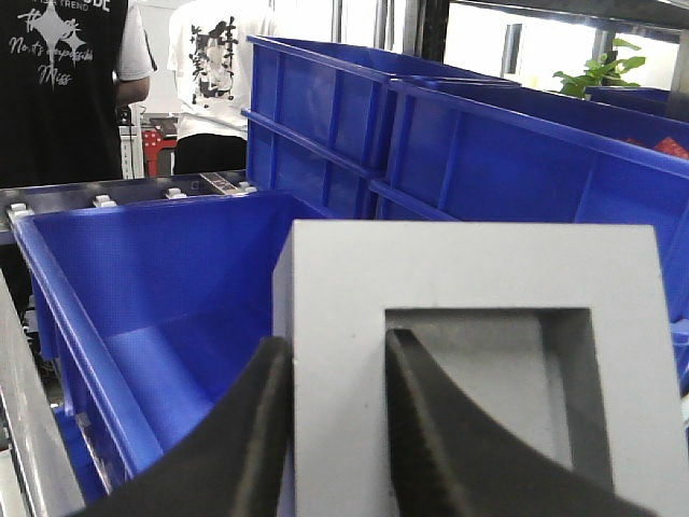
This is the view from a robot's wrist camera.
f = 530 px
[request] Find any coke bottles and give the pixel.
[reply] Not in frame
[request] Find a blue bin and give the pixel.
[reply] x=65, y=312
